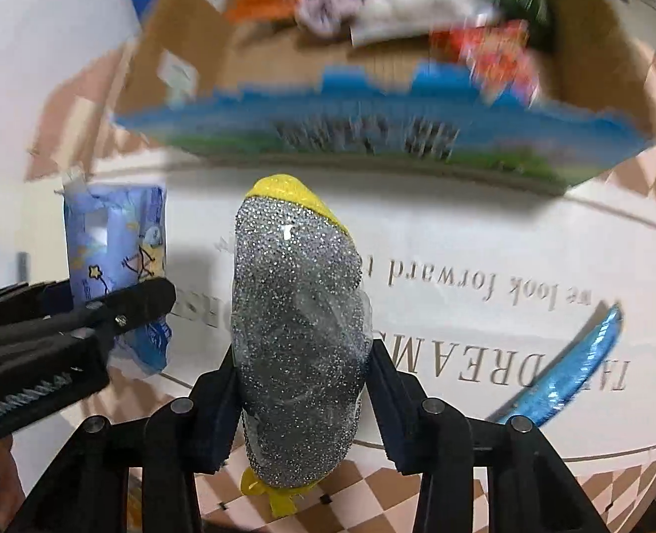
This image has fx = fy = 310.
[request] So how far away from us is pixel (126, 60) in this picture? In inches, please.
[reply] 11.5 in
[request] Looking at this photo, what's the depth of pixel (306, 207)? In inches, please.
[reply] 3.8 in
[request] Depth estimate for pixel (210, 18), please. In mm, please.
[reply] 230 mm
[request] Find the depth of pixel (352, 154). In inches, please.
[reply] 8.1 in
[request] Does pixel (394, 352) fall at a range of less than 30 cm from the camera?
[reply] Yes
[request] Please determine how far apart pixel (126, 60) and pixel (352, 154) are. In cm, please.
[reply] 37.8 cm
